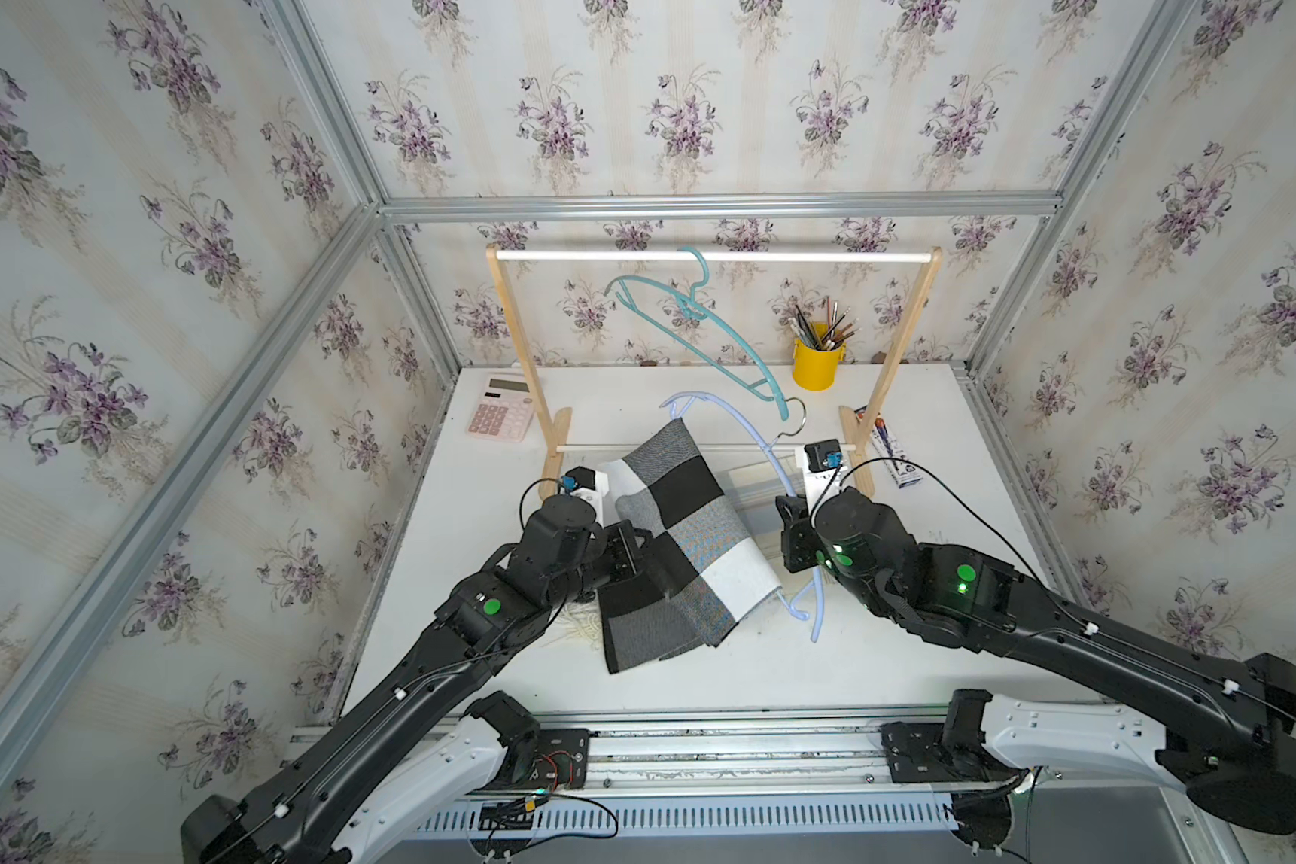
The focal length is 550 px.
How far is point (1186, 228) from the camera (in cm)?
76.9
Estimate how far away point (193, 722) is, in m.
0.629
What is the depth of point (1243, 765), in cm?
40.4
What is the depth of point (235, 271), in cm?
69.5
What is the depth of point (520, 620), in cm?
51.7
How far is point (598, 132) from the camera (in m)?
0.904
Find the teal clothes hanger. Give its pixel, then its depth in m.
(753, 388), 0.819 m
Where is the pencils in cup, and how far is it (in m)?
(837, 329), 1.141 m
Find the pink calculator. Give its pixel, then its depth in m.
(502, 409), 1.129 m
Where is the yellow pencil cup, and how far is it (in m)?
(815, 369), 1.167 m
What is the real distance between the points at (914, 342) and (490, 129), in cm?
94.6
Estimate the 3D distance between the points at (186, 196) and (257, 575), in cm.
47.0
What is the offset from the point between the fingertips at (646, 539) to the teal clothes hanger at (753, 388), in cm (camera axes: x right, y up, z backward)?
15.3, 20.9, -7.0
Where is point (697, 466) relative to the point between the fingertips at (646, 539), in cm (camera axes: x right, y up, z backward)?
6.9, 9.4, -4.6
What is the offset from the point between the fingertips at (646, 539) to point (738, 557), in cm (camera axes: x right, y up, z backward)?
12.3, -1.7, 2.9
